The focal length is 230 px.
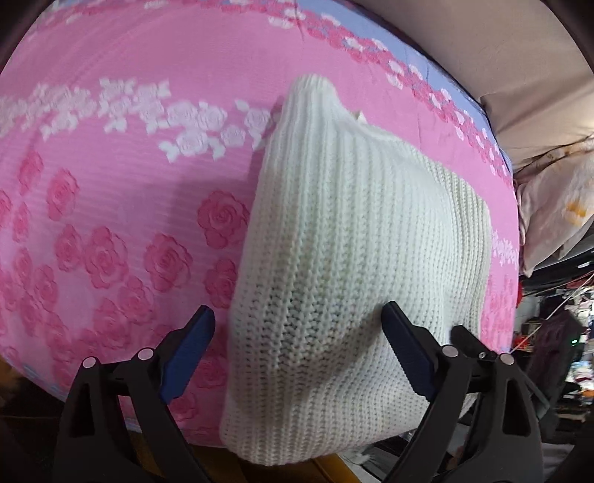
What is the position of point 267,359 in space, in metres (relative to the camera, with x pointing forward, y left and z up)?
(0.108, 0.015, -0.060)

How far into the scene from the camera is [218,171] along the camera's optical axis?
0.16 m

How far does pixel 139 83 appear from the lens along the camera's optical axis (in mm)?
140

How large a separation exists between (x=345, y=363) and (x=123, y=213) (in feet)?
0.58

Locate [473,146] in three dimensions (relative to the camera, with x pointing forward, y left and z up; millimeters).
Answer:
(395, -430, 236)

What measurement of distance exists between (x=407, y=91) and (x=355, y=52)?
116 mm

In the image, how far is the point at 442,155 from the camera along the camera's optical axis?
313mm

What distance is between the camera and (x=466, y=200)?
186 mm

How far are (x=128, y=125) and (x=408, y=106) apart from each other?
1.266 feet

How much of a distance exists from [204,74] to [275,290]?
0.706ft

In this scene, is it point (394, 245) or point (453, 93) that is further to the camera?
point (453, 93)

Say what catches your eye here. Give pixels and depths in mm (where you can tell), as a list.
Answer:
- white knit sweater (353, 238): 114 mm
- pillow (557, 216)
- pink rose-patterned bedspread (111, 186): 128 mm

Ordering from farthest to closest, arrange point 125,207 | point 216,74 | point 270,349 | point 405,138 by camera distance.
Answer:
point 405,138 → point 216,74 → point 125,207 → point 270,349

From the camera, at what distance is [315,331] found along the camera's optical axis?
0.359ft

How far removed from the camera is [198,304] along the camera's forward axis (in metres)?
0.15

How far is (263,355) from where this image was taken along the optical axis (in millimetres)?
108

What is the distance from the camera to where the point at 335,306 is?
11.1 cm

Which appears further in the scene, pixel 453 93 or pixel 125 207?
pixel 453 93
